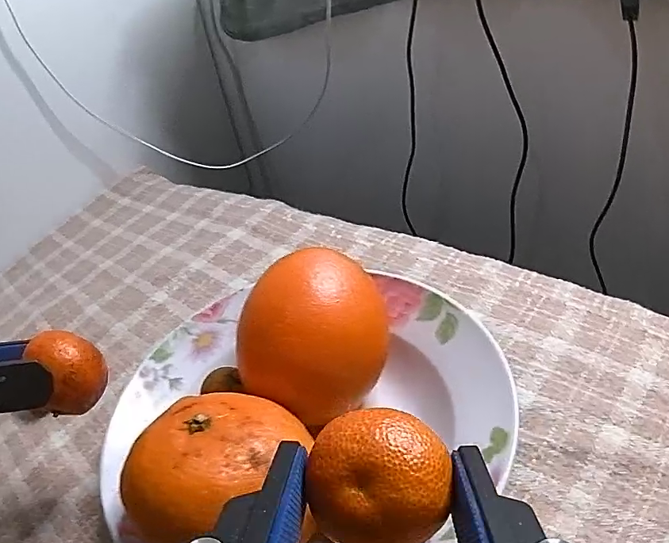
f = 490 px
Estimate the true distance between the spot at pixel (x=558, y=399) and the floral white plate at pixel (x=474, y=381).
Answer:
About 4.9 cm.
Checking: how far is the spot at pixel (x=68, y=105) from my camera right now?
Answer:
About 46.9 cm.
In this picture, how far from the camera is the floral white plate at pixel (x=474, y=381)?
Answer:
About 19.3 cm.
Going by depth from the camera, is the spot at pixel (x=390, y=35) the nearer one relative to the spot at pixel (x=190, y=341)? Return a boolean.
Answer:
False
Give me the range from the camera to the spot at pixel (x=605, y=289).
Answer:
About 38.5 cm.
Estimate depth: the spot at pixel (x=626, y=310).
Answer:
About 23.7 cm.
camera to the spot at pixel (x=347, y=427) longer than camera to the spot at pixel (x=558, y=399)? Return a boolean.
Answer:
False
